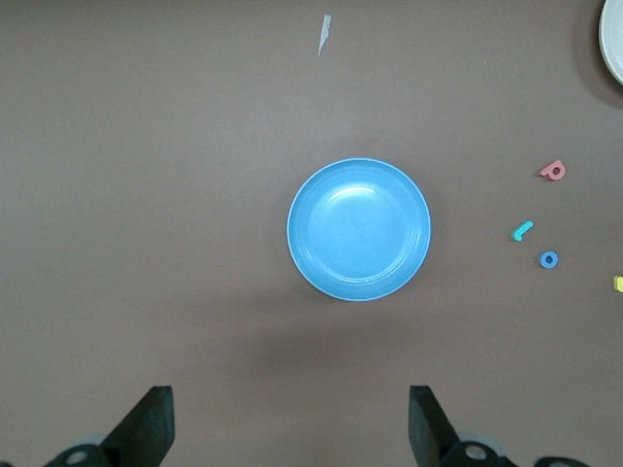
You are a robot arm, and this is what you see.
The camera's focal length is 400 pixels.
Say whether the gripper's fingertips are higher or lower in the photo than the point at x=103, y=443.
higher
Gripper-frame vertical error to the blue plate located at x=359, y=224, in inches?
2.1 up
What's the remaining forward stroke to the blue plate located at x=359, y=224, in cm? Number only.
40.8
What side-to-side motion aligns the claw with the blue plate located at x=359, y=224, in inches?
2.7 right
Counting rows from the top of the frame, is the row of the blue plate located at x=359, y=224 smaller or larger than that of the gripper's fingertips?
smaller
